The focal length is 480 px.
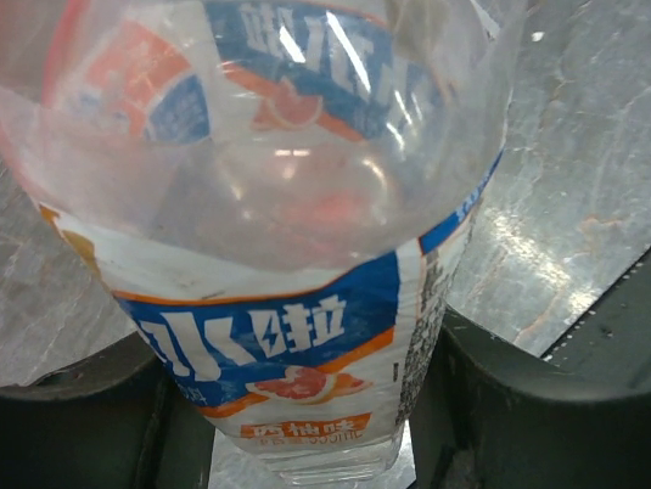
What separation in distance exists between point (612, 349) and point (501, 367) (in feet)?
0.918

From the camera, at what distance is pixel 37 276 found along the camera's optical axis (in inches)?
13.68

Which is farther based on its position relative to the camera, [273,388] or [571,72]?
[571,72]

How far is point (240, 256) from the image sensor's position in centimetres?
4.4

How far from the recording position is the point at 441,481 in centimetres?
9.9

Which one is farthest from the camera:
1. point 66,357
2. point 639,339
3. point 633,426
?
point 66,357

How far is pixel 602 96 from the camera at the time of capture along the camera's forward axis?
0.316 m

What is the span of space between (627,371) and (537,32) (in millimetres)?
233

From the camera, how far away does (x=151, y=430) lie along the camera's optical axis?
77mm

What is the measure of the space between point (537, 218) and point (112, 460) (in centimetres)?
30.9

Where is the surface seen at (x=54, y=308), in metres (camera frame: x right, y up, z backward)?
(-0.198, -0.047, -0.346)

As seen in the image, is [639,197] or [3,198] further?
[3,198]

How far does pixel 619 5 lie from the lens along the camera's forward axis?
0.316 m

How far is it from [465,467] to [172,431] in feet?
0.173

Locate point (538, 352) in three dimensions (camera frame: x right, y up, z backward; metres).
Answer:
(0.140, -0.071, -0.316)

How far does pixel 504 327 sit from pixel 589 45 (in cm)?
19.9

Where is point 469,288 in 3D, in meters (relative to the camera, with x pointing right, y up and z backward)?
(0.096, -0.029, -0.321)

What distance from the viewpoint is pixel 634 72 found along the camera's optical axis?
31.4cm

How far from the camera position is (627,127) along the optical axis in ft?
1.030

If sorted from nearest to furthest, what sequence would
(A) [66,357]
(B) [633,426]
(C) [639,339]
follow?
(B) [633,426] < (C) [639,339] < (A) [66,357]

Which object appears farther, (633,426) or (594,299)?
(594,299)

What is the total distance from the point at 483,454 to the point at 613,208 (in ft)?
0.973

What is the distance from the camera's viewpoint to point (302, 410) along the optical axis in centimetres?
6.6
